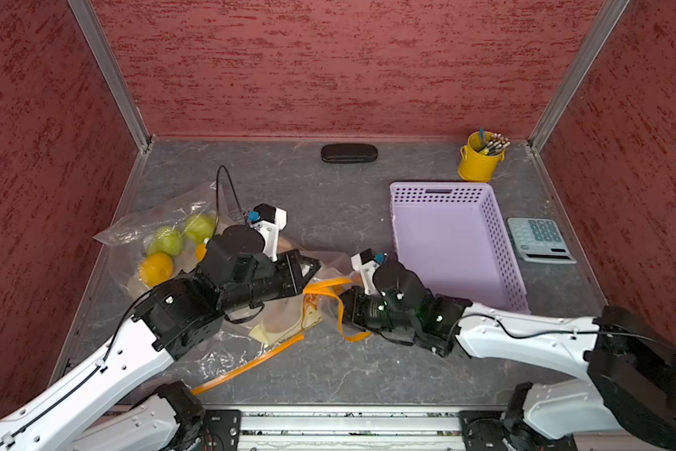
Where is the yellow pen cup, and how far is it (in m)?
(478, 160), 1.075 m
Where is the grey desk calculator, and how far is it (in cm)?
(536, 240), 100.1 cm
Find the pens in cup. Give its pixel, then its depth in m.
(490, 143), 0.997 m
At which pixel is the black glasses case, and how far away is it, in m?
(337, 151), 1.181 m
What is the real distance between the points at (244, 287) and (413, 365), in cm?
45.8
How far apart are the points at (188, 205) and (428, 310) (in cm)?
65.9
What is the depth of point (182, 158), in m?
1.193
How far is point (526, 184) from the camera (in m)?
1.144
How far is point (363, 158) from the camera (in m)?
1.164
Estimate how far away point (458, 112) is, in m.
1.177
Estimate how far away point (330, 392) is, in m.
0.803
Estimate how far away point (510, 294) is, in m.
0.902
